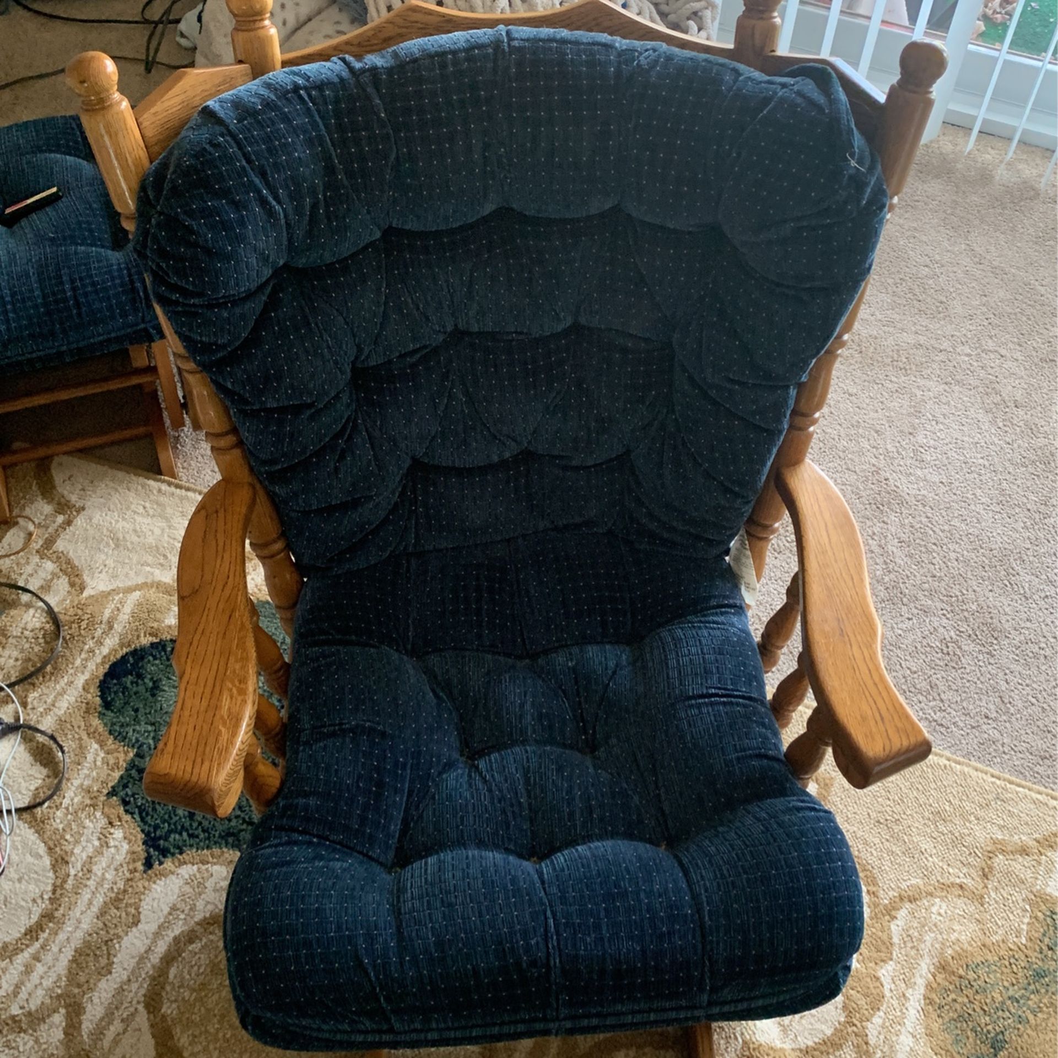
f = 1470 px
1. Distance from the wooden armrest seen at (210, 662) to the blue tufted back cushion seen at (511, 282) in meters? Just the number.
0.41
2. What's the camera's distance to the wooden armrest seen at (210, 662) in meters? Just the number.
1.17
